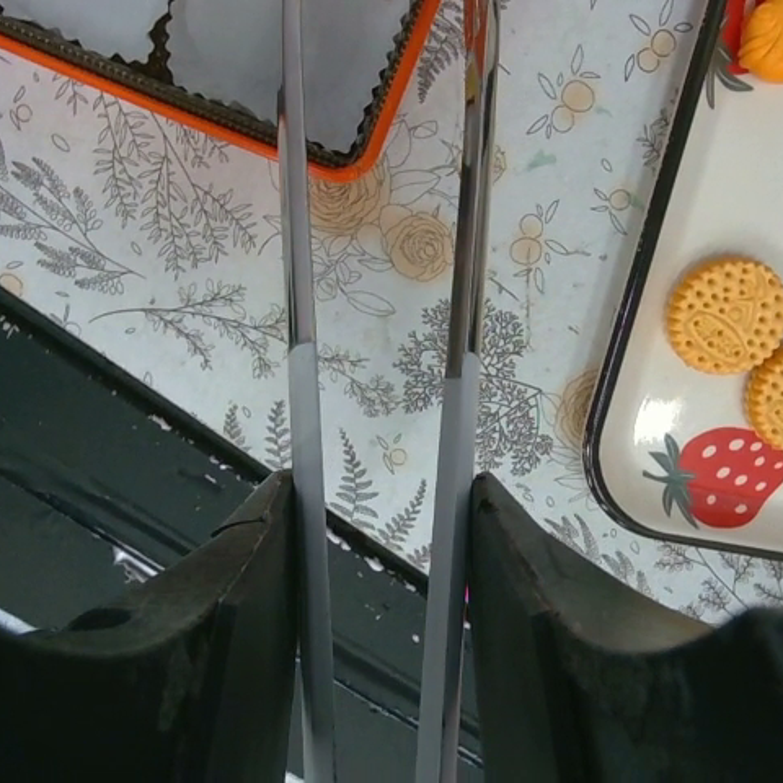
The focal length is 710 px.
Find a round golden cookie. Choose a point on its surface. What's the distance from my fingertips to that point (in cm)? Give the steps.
Where the fingertips would meet: pixel (386, 486), depth ≈ 14.9 cm
Round golden cookie: pixel (731, 305), depth ≈ 28.0 cm
Ahead = object depth - fingertip depth = 28.0 - 14.9 = 13.1 cm
Right of the fingertips ≈ 13.7 cm
Down from the fingertips ≈ -5.6 cm
Distance = √(ahead² + right² + down²) = √(13.1² + 13.7² + (-5.6)²) = 19.8 cm
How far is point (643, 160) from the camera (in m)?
0.278
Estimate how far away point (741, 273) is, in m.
0.277
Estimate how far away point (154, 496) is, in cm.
31.0
